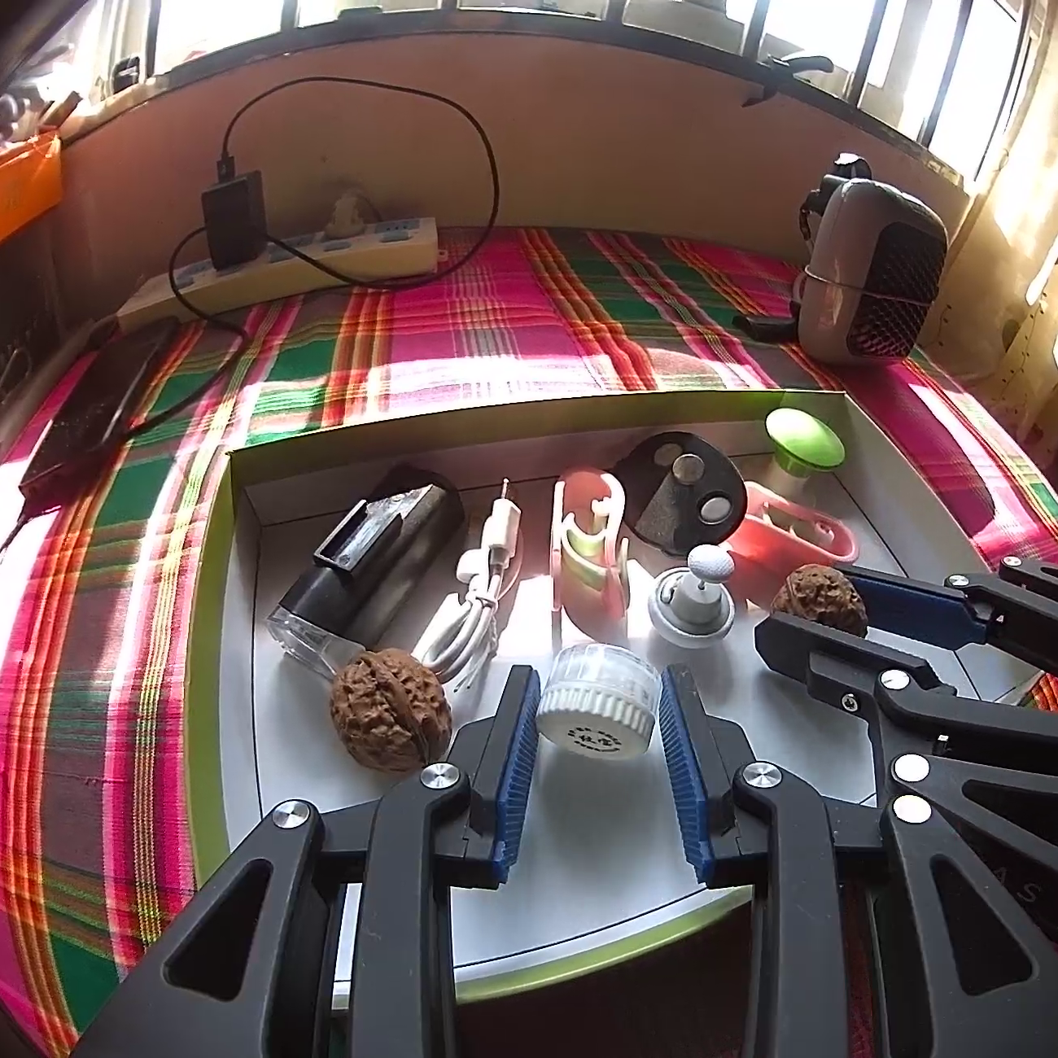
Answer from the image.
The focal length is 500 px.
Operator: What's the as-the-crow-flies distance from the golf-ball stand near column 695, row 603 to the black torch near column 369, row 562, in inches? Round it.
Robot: 3 inches
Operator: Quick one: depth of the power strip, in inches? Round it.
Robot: 10 inches
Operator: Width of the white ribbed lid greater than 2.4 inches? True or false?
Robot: False
